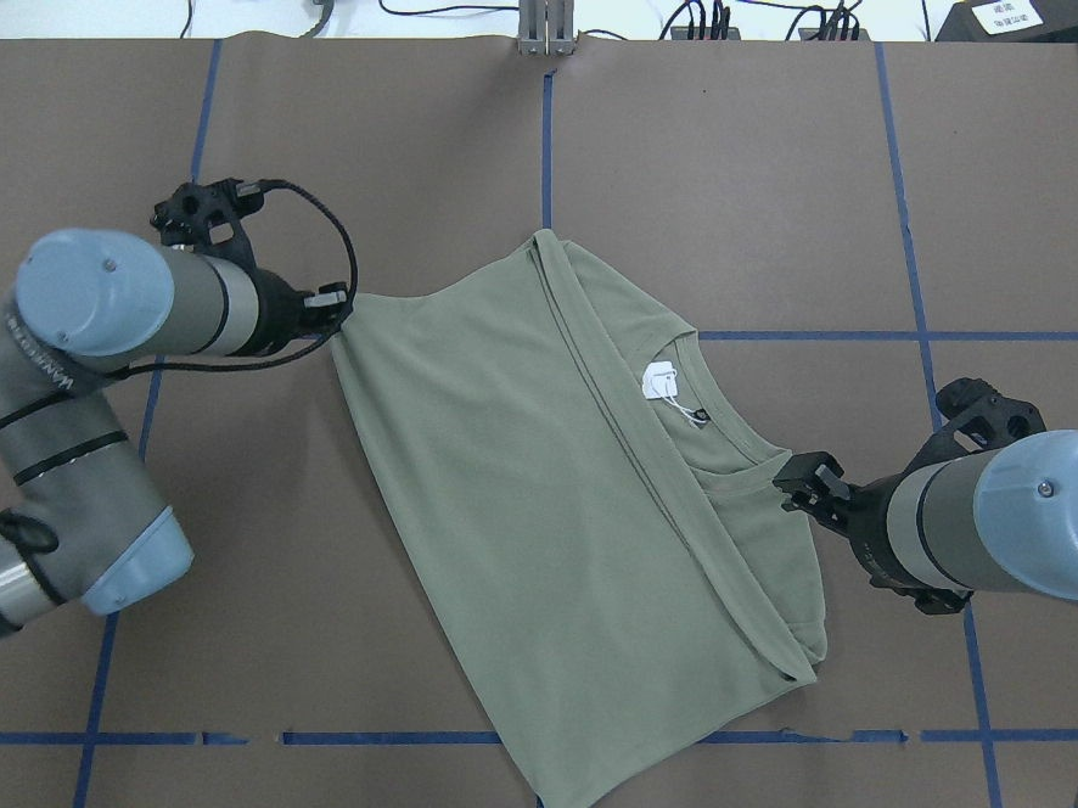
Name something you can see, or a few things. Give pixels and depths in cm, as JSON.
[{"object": "black labelled box", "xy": [993, 21], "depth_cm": 109.8}, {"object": "aluminium frame post", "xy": [545, 27], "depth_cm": 99.1}]
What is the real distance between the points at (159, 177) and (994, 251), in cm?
94.1
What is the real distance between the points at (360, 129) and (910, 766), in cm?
87.7
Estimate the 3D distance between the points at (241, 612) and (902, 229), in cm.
79.8
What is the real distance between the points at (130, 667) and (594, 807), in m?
0.43
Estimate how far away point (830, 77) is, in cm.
102.6
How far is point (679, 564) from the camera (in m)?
0.81
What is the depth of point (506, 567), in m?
0.80
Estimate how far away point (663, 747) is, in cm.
74.7
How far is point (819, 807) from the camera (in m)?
0.74
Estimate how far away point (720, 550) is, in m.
0.81
